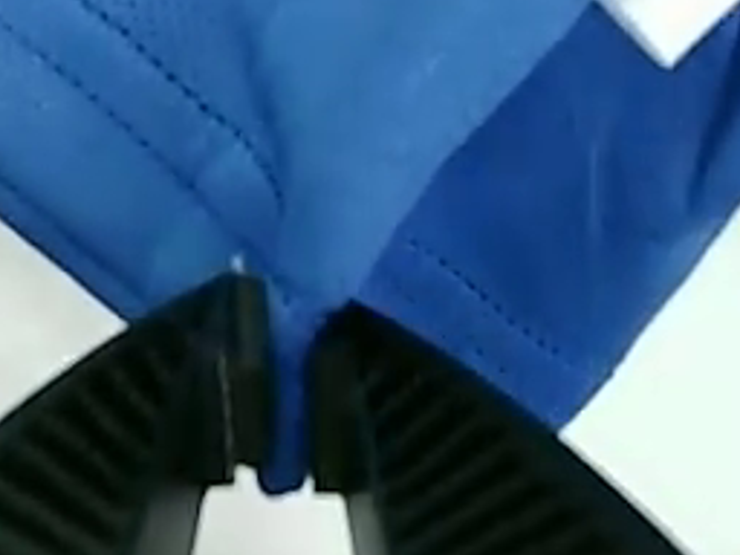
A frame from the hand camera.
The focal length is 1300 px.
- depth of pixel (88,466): 10.3 centimeters
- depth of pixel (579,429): 21.2 centimeters
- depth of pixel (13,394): 19.9 centimeters
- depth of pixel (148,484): 10.2 centimeters
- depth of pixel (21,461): 10.2 centimeters
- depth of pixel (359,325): 12.5 centimeters
